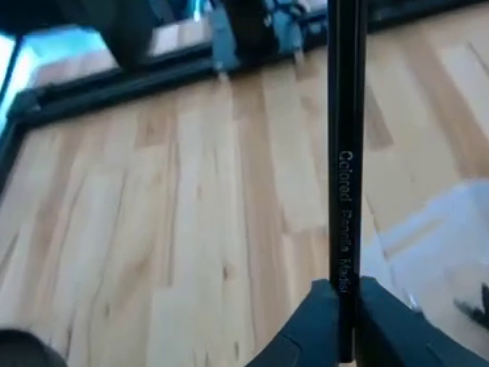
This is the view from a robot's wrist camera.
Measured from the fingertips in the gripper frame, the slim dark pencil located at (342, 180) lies 2 millimetres left, 33 millimetres up and 10 millimetres back.
